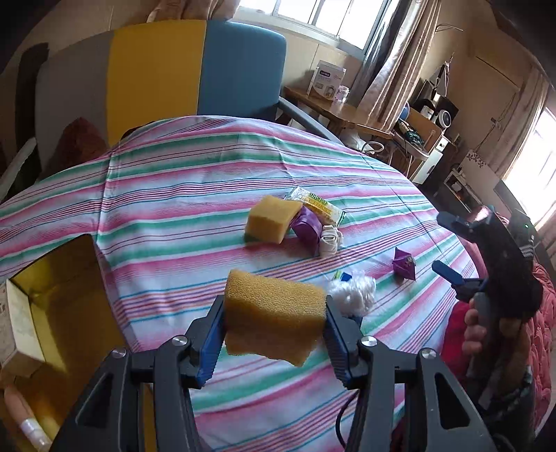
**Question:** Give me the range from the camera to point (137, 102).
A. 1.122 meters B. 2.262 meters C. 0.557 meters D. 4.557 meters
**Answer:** C

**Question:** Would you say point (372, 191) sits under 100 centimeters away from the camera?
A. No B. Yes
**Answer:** B

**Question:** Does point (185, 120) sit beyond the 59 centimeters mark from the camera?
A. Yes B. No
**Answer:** B

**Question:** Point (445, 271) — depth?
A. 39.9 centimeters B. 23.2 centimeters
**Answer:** B

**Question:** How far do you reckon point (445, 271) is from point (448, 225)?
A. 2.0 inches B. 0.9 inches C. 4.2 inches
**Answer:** C

